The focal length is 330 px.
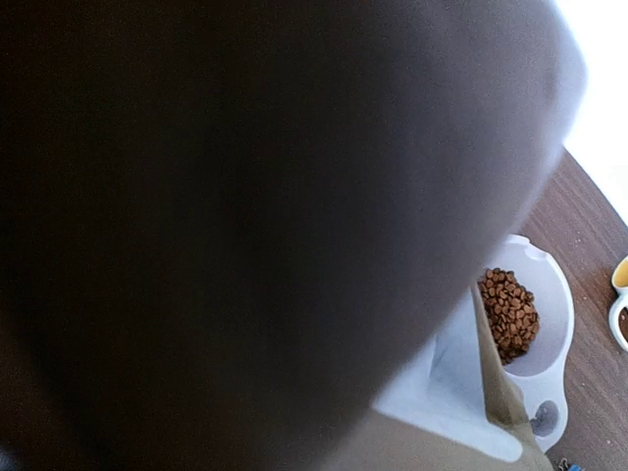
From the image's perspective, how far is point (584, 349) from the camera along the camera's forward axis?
0.965ft

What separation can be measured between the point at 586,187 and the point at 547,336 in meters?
0.285

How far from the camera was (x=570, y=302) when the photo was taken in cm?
25.5

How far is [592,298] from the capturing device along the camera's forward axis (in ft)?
1.056

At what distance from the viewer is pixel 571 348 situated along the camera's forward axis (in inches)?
11.52

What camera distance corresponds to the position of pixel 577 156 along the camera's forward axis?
42.0 centimetres

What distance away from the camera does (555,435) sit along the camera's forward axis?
205 millimetres

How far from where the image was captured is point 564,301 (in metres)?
0.258

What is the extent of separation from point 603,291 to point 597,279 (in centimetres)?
2.2

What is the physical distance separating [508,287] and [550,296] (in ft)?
0.158

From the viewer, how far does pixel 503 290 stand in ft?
0.948

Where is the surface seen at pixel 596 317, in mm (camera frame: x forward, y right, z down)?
(313, 354, 108)

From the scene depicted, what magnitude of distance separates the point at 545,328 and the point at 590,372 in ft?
0.414

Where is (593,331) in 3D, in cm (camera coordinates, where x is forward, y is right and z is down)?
(30.5, 34.3, 12.3)

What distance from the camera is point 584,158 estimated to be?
1.376 feet

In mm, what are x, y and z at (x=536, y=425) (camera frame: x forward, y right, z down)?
(217, 193, 170)

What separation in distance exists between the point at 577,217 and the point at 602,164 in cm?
14.2
